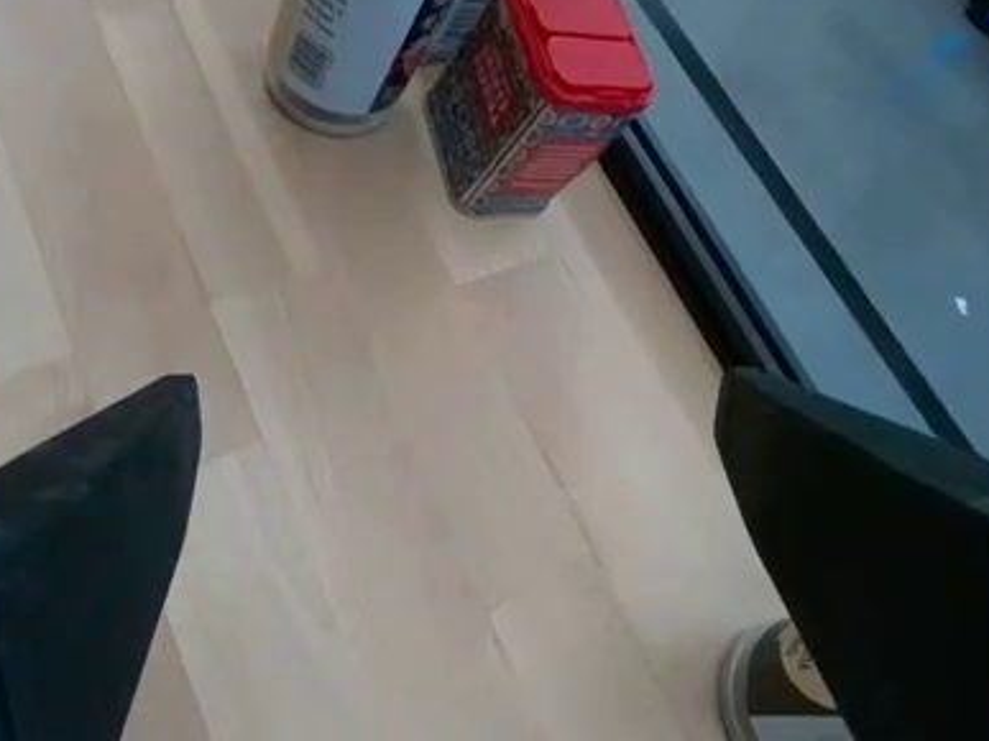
(1) Answer right or left: which side of the red packet located at <540, 83> is the gripper on in the image? Return JSON.
Solution: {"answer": "left"}
(2) fingertips past the red packet located at <540, 83> after moving the gripper 10 cm forward? Return JSON.
Solution: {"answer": false}
